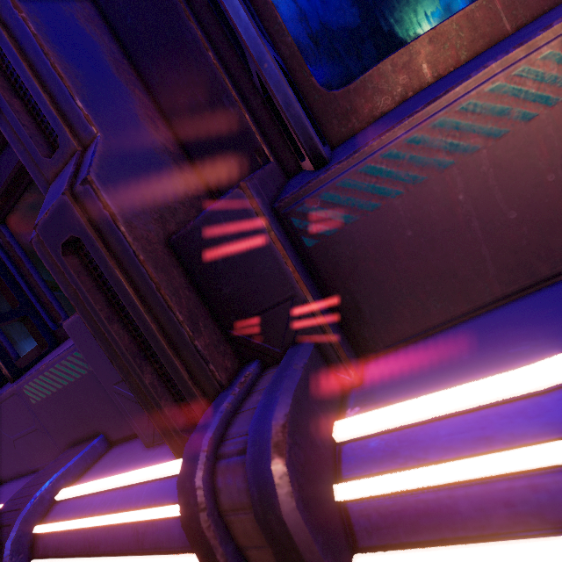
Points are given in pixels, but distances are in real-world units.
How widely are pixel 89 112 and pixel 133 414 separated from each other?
1.31 metres

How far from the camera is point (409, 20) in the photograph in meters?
1.45

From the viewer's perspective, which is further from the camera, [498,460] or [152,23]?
[152,23]

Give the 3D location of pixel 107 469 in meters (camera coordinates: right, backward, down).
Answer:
(-0.90, -1.46, 0.98)

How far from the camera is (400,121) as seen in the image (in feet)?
2.79

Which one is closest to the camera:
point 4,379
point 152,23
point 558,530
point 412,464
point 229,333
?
point 558,530

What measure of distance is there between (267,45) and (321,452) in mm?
1360

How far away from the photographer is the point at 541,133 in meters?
0.79

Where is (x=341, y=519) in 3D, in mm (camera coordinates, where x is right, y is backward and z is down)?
(133, -623, 529)

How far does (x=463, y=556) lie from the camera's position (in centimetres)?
50

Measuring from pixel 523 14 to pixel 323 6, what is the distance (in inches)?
36.4

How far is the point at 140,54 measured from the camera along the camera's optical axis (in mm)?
1402

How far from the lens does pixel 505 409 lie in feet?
1.91

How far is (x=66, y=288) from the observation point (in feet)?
3.34

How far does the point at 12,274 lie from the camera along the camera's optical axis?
2.48 metres

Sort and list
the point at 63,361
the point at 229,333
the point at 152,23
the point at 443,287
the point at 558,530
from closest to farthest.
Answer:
1. the point at 558,530
2. the point at 443,287
3. the point at 229,333
4. the point at 152,23
5. the point at 63,361

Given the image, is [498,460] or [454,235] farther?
[454,235]

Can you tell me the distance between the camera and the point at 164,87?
4.63 ft

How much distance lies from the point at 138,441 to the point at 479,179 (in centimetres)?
200

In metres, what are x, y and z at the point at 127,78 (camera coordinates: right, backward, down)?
(-0.72, -1.32, -0.95)

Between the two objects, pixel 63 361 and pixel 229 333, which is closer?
pixel 229 333

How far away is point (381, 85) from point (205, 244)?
1.10 metres

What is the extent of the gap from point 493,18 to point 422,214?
1.12 meters
